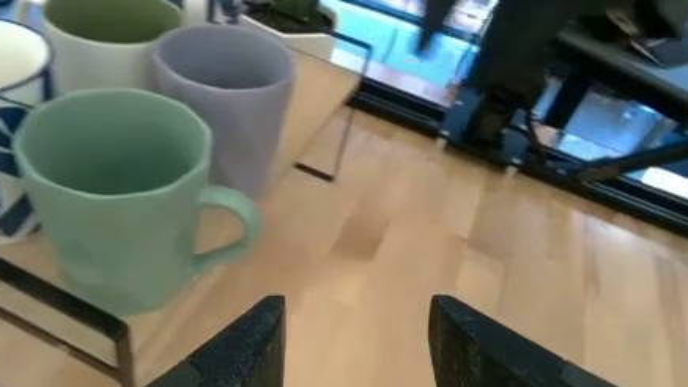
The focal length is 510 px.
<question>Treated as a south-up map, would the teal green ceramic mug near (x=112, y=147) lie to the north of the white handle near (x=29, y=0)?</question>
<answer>Yes.</answer>
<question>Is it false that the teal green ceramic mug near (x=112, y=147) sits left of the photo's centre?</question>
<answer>No.</answer>
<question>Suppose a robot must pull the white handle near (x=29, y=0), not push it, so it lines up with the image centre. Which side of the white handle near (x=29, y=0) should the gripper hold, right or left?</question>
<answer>Right.</answer>
